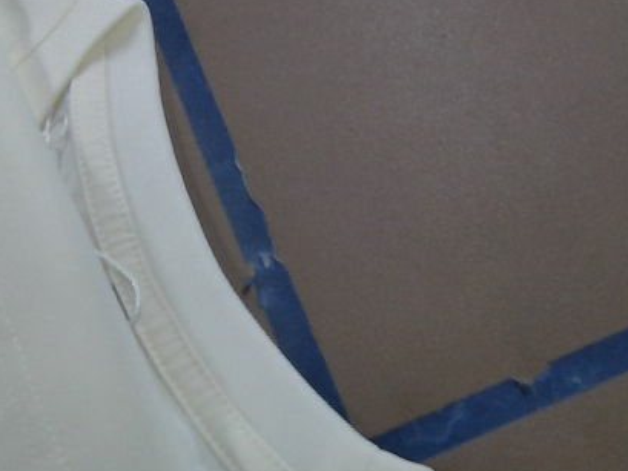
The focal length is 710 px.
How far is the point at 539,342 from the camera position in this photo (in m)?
0.182

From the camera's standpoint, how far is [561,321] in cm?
18.4

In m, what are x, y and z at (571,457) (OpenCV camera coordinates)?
(0.062, 0.054, 0.170)

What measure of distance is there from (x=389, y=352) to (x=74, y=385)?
8.2 centimetres

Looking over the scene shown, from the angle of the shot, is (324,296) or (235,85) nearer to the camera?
(324,296)

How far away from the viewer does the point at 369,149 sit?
21.0 cm

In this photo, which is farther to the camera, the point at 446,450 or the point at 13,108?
the point at 13,108

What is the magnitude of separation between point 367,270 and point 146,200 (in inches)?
2.70

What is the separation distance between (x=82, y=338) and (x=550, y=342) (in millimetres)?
123

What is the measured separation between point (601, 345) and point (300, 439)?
0.264ft

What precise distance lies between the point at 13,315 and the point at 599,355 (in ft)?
0.511

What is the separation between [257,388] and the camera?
0.612 ft

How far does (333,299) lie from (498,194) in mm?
56

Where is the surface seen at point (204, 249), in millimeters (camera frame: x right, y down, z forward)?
(-31, 4, 203)

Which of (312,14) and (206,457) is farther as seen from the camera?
(312,14)

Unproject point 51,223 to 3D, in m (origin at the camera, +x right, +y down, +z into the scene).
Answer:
(-0.075, -0.004, 0.205)

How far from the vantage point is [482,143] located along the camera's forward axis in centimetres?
20.6

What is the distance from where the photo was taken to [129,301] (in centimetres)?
20.0

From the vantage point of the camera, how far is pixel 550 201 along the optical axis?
197 millimetres

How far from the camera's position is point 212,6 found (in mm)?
236

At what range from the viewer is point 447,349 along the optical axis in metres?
0.185
